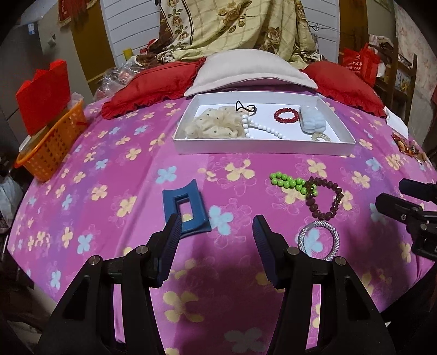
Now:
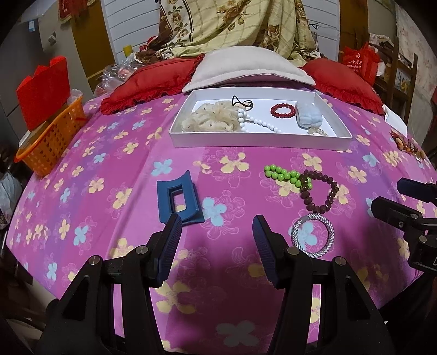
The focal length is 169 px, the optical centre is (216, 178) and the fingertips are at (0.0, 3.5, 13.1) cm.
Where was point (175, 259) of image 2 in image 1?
[181, 268]
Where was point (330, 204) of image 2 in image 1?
[335, 211]
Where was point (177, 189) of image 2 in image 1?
[183, 198]
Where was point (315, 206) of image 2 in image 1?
[321, 213]
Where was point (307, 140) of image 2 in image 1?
[311, 146]
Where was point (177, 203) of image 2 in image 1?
[183, 212]
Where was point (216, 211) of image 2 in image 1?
[223, 220]
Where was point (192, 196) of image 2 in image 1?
[199, 205]
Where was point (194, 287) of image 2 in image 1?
[202, 297]
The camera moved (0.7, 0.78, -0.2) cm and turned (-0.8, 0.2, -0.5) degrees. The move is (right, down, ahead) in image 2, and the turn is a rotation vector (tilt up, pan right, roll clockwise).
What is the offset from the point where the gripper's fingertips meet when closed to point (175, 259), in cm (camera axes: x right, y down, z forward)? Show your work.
Same point in image 1: (181, 268)
Lens distortion: too large to triangulate
Estimated depth ≈ 17.1 cm
Right of the camera ≈ -4.6 cm
Down from the camera ≈ 9.2 cm
From the fingertips = (right, down, depth) - fingertips = (-4.6, 9.2, 17.1) - (0.0, 3.5, 13.1) = (-4.6, 5.7, 4.0) cm
Between the fingers? no
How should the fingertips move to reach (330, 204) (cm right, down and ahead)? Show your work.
Same point in image 1: (335, 211)
Lens distortion: too large to triangulate
Estimated depth ≈ 18.1 cm
Right of the camera ≈ 14.8 cm
Down from the camera ≈ 3.4 cm
From the fingertips = (right, down, depth) - fingertips = (14.8, 3.4, 18.1) - (0.0, 3.5, 13.1) = (14.8, -0.1, 5.0) cm
Between the fingers? no
